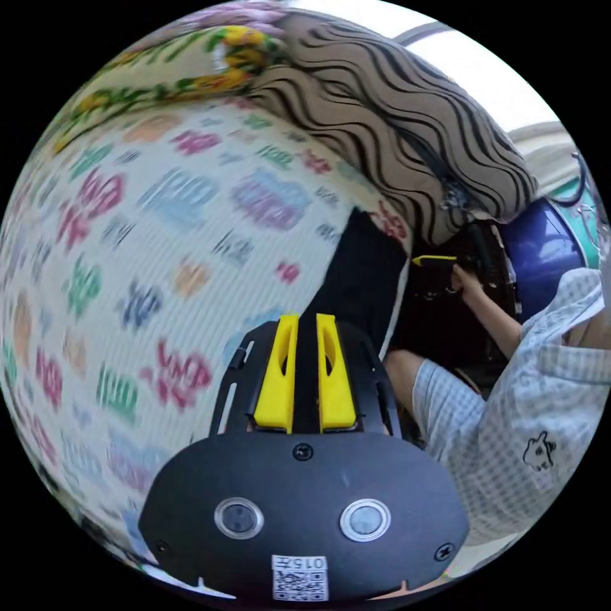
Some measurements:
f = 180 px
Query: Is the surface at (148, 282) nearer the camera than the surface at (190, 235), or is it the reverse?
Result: The surface at (148, 282)
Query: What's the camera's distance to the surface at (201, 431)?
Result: 27 centimeters
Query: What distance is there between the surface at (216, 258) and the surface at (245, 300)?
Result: 11 centimeters
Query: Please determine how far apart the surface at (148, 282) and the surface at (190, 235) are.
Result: 12 centimeters
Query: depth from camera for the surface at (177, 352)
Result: 27 centimeters
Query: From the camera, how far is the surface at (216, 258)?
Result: 32 centimeters
